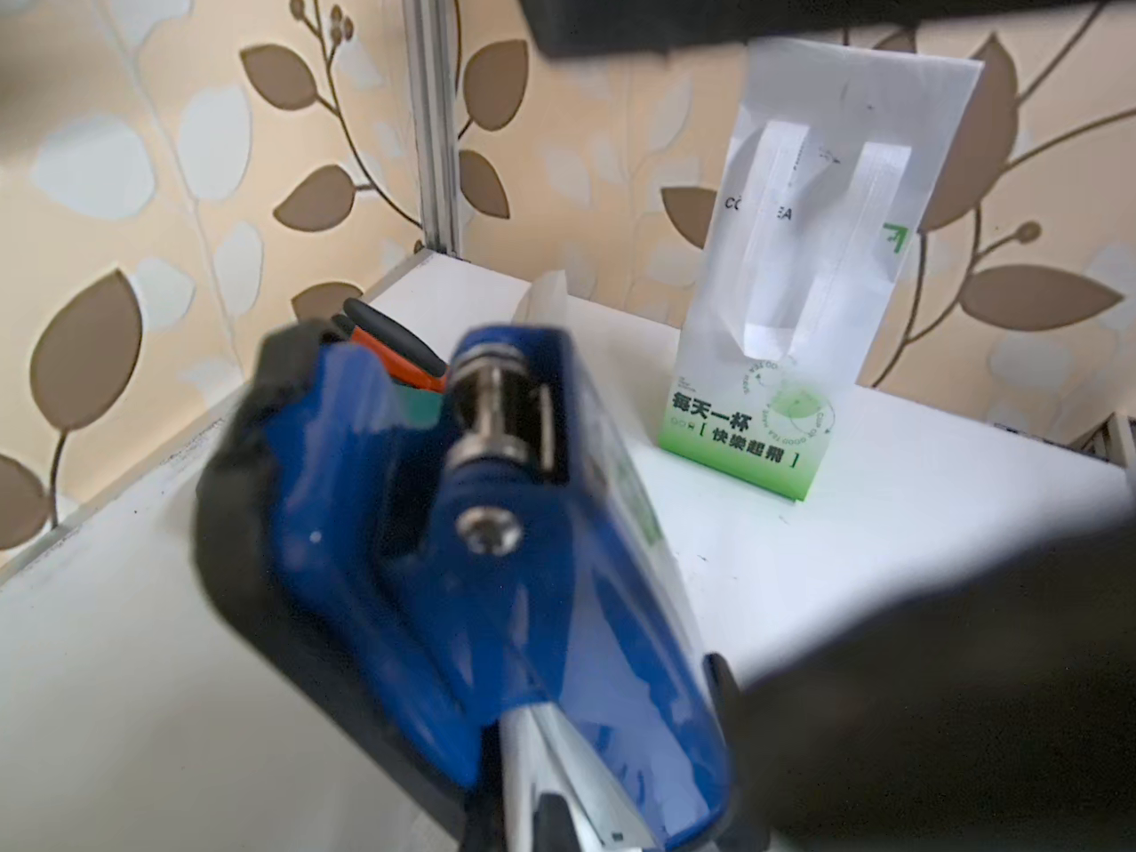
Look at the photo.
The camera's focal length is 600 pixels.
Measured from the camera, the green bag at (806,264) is 37 cm away.
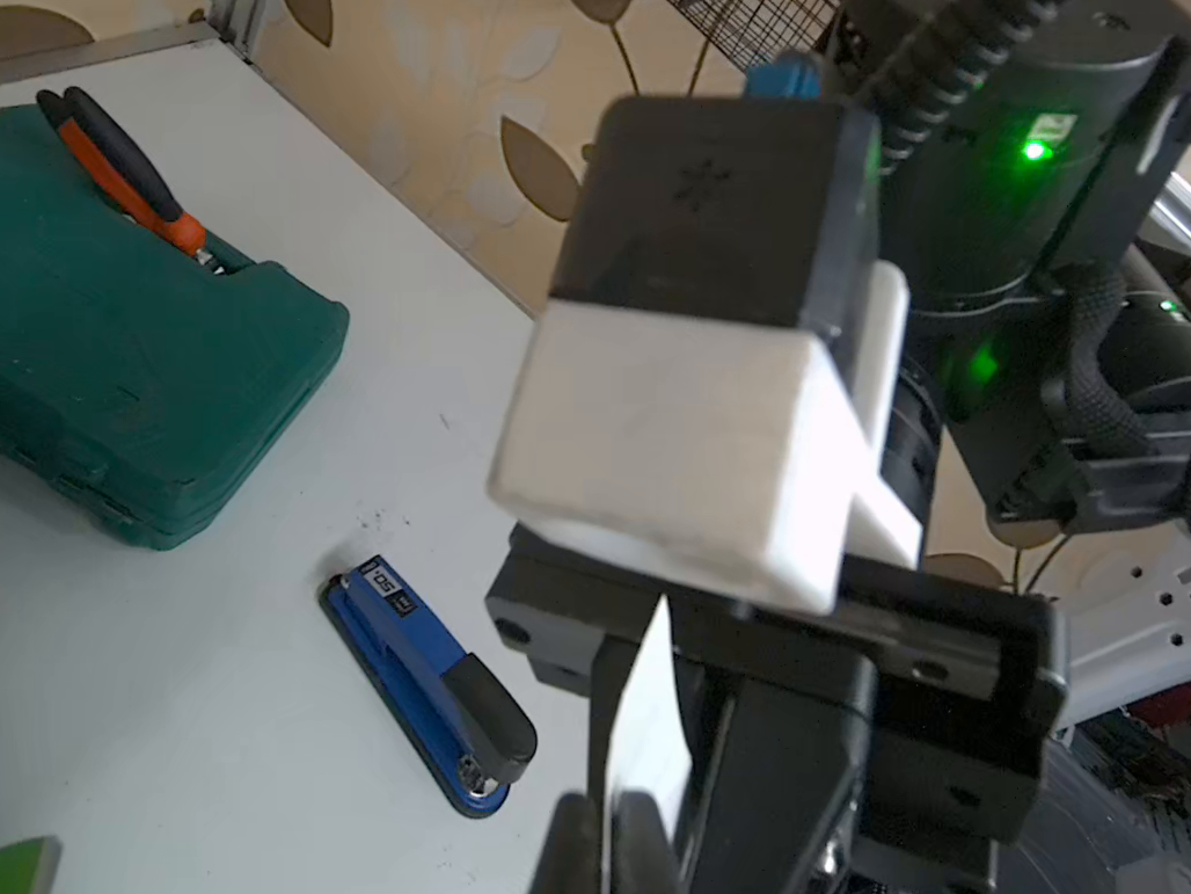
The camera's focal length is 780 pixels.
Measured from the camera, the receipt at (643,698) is 10 cm away.
